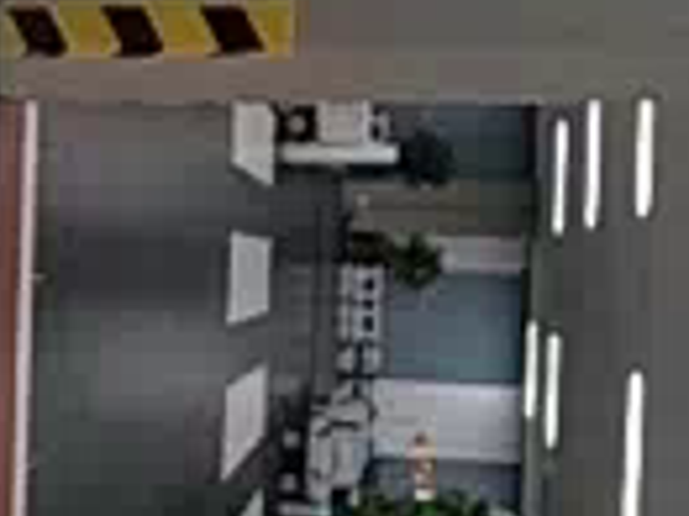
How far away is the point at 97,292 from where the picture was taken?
3918mm

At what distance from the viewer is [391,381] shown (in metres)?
10.78

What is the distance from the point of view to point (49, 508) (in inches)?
134.76

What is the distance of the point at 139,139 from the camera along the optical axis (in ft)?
14.62

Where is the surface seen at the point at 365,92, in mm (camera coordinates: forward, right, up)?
(2648, 34, 375)

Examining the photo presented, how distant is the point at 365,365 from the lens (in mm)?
10770

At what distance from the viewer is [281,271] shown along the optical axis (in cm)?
885.9

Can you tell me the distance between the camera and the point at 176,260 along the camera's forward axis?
204.01 inches

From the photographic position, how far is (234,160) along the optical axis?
6.81 meters

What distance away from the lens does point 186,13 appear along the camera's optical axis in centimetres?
211.7

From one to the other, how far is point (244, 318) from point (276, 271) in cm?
148.3

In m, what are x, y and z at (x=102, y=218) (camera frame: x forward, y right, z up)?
(3.955, -0.861, 0.139)

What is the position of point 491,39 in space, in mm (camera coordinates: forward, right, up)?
(2090, 244, 383)
